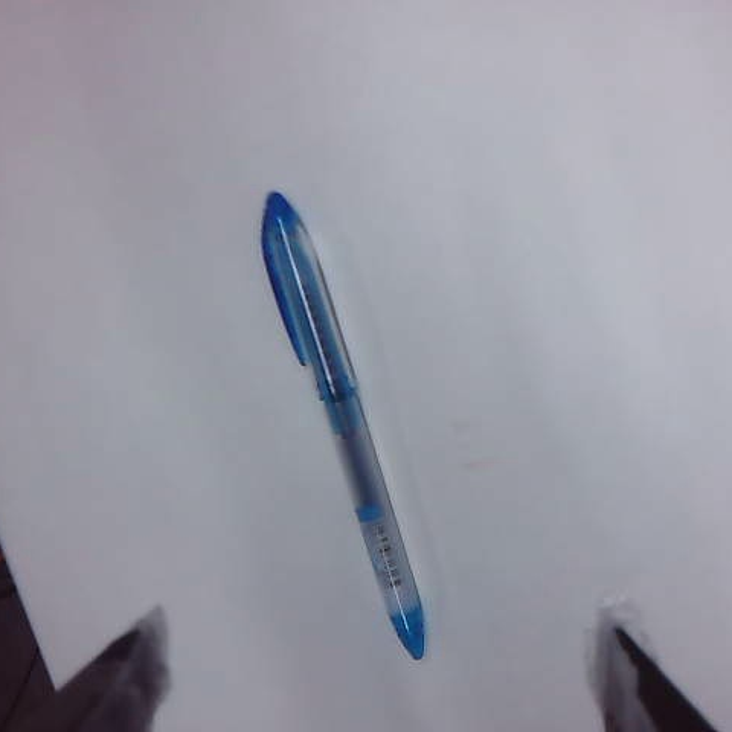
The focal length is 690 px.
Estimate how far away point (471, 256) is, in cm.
22.3
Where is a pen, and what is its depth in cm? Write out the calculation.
Pixel: (343, 420)
Edge pixels: (269, 195), (423, 656)
Size in pixels = sqrt((423 - 269)**2 + (656 - 195)**2) = 486 px
Actual size ~ 15.5 cm
Depth = focal length * actual size / size in pixels = 690 * 15.5 / 486 = 22.0 cm
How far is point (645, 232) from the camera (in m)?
0.221
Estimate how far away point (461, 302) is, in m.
0.224
